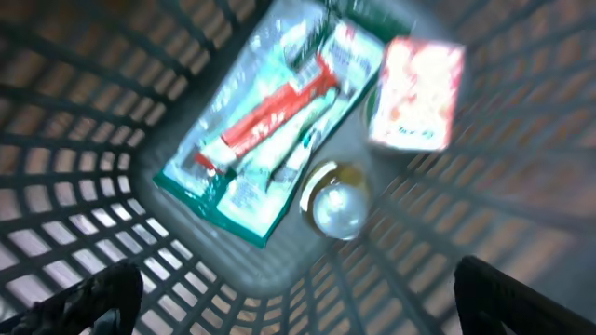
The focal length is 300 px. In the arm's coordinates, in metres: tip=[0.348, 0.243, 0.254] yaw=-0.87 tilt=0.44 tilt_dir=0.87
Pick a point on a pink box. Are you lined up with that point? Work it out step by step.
Pink box: at (416, 93)
Where the gripper would land: (314, 197)
Gap right in the image ~ 0.075 m
Gap up in the image ~ 0.086 m
Image right, in the arm's axes = (cos(yaw), sin(yaw)) = (cos(-0.87), sin(-0.87)) = (0.645, -0.764)
Image up, in the arm's axes = (-sin(yaw), cos(yaw)) = (0.764, 0.645)
Move = gap right * image right + gap up * image up = 0.075 * (0.645, -0.764) + 0.086 * (0.764, 0.645) = (0.114, -0.002) m
Target = tip + move = (0.348, 0.243) + (0.114, -0.002) = (0.462, 0.241) m
Length of the move = sqrt(0.114**2 + (-0.002)**2) = 0.114 m
Lined up (within 0.02 m)? 0.114 >= 0.02, so no
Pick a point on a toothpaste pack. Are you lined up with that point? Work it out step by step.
Toothpaste pack: at (265, 140)
Where the gripper would land: (314, 197)
Gap right in the image ~ -0.050 m
Gap up in the image ~ 0.058 m
Image right, in the arm's axes = (cos(yaw), sin(yaw)) = (cos(-0.87), sin(-0.87)) = (0.645, -0.764)
Image up, in the arm's axes = (-sin(yaw), cos(yaw)) = (0.764, 0.645)
Move = gap right * image right + gap up * image up = -0.050 * (0.645, -0.764) + 0.058 * (0.764, 0.645) = (0.012, 0.076) m
Target = tip + move = (0.348, 0.243) + (0.012, 0.076) = (0.360, 0.319) m
Length of the move = sqrt(0.012**2 + 0.076**2) = 0.077 m
Lined up (within 0.02 m)? 0.077 >= 0.02, so no
